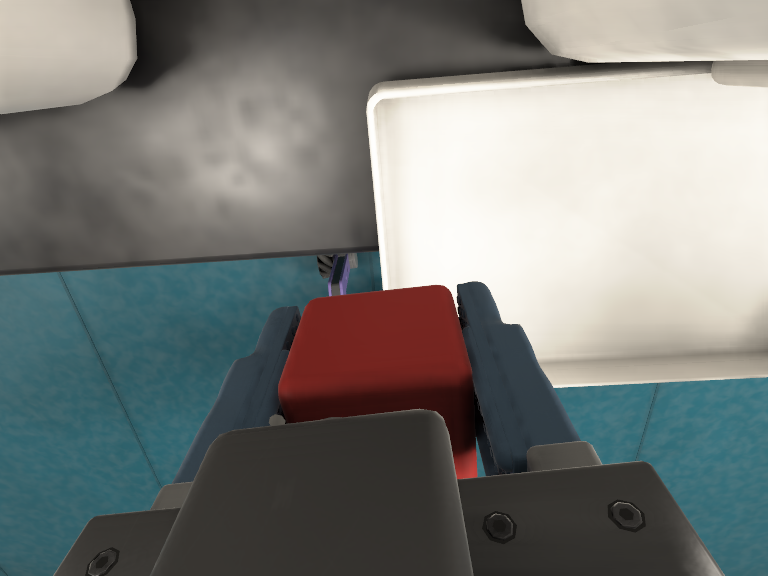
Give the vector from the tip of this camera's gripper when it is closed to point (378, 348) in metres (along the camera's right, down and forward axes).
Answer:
(-0.001, 0.002, -0.041)

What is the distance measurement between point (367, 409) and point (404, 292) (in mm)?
46

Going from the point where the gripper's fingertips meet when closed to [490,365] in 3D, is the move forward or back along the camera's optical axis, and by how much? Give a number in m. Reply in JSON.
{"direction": "back", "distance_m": 0.050}

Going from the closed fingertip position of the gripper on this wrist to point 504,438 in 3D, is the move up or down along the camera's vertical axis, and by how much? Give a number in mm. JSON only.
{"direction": "down", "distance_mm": 17}

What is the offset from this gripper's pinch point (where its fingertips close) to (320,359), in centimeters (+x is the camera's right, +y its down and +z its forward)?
(-1.7, 0.5, -4.2)

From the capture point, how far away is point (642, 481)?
64mm

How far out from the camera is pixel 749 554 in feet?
6.609

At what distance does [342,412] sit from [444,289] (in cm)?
5.5

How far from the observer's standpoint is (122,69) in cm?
23.0

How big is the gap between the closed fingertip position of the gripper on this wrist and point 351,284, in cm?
121.7

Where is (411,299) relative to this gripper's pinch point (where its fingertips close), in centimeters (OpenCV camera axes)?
(1.0, -1.1, -2.0)

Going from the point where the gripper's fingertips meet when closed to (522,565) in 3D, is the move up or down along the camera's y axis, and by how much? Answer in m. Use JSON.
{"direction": "down", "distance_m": 0.023}

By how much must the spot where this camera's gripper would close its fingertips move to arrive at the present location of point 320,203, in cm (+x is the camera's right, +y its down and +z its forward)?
(-4.5, -7.5, 14.7)

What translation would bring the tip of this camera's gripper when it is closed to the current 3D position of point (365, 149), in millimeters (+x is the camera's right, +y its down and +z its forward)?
(-12, -108, 129)

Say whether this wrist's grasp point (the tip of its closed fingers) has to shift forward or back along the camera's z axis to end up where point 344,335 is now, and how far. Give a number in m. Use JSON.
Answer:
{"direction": "back", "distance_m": 0.033}

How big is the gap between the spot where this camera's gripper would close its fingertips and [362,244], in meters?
0.169

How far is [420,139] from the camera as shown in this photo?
0.884ft

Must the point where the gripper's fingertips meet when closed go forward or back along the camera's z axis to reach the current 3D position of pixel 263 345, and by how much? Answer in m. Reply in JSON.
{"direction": "back", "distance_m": 0.025}

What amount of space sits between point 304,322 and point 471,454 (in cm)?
6.3

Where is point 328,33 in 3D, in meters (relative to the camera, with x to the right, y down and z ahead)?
(-0.033, -0.153, 0.256)
